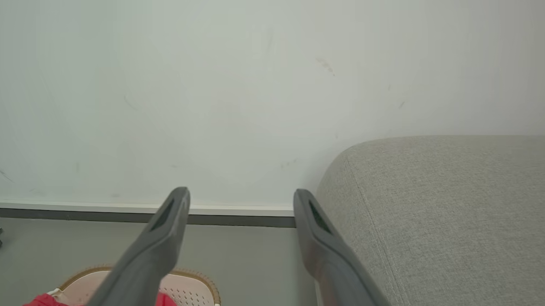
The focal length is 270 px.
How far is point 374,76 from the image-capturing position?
546 millimetres

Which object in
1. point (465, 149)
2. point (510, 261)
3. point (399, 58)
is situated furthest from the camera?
point (399, 58)

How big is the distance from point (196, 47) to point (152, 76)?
4.55 inches

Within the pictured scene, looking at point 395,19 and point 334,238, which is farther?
point 395,19

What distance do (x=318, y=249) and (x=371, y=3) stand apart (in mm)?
522

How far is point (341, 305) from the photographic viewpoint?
6.3cm

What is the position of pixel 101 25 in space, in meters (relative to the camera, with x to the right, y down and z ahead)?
(-0.337, -0.254, 0.504)

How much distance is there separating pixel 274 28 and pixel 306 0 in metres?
0.070

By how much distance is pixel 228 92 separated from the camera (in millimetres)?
565

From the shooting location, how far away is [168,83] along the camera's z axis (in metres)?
0.557

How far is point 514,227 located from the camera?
0.250m

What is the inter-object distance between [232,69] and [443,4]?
38.4 cm

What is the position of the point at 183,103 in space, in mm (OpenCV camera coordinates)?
(-198, -109, 579)

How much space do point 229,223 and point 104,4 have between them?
582 millimetres

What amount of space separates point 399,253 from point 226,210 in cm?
51.5

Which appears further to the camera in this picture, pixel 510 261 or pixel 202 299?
pixel 202 299

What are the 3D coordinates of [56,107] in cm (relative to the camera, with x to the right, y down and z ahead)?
(-51.7, -11.3, 58.6)

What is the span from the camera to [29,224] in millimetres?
733

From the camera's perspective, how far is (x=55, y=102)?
22.81 inches

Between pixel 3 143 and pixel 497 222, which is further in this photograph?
pixel 3 143

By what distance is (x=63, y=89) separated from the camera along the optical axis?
56.5cm

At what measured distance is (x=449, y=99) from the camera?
0.563 m

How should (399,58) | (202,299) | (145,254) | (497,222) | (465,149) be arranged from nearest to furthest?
(145,254) < (497,222) < (465,149) < (202,299) < (399,58)
